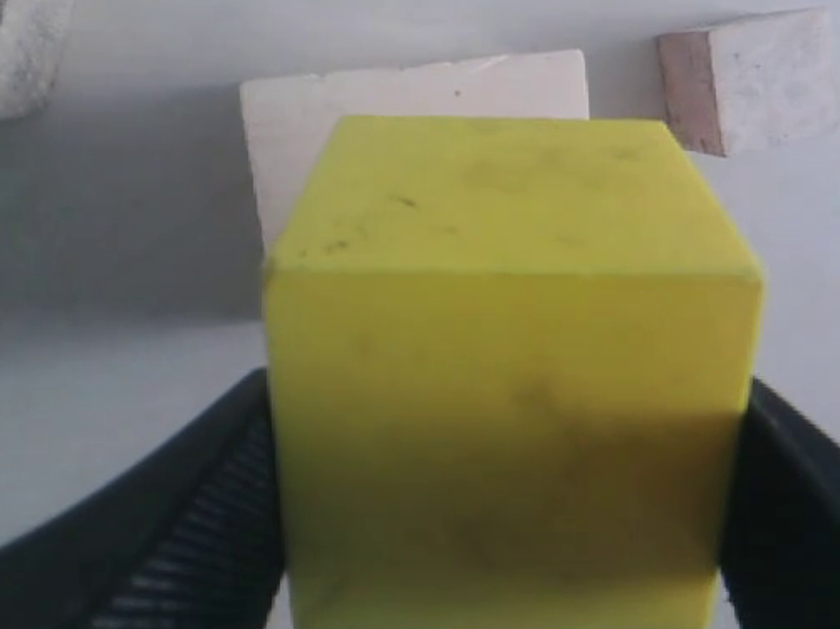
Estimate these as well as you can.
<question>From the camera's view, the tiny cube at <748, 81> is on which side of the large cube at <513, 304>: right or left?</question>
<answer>right</answer>
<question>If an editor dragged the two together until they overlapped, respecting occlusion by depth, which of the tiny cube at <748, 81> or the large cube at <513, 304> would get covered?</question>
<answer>the tiny cube</answer>
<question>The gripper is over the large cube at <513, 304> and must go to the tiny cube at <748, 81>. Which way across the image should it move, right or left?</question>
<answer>right</answer>
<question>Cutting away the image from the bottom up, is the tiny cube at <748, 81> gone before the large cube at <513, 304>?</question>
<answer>no</answer>
